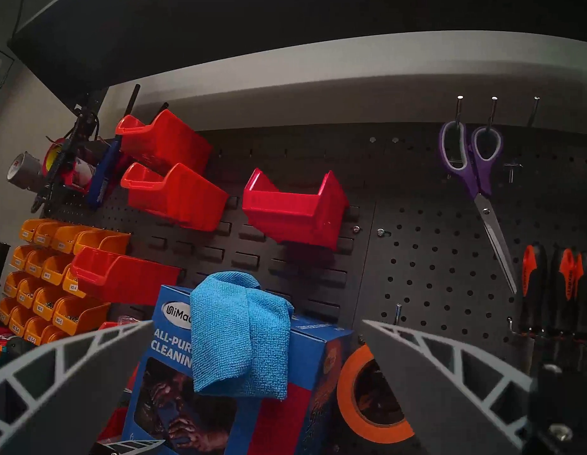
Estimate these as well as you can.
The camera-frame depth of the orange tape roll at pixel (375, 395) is 365 mm.
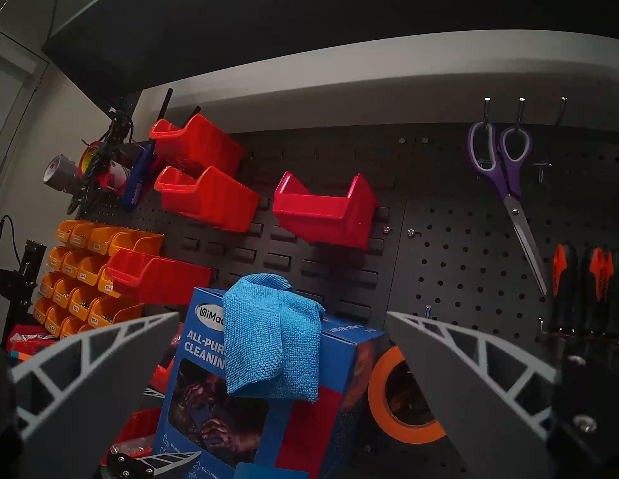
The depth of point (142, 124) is 1026 mm.
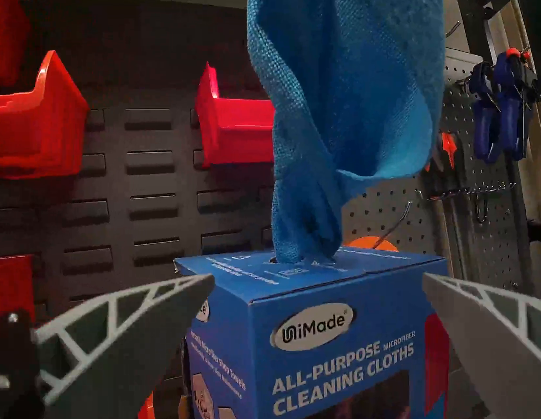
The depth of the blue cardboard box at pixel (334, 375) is 185 mm.
